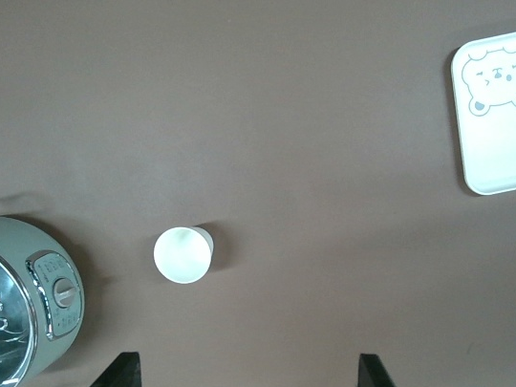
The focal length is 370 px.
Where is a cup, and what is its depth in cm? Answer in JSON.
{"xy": [183, 248], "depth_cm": 52.1}
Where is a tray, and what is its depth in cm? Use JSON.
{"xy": [512, 78], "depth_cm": 53.6}
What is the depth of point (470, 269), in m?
0.58
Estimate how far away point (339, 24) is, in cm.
53.0
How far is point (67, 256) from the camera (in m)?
0.55
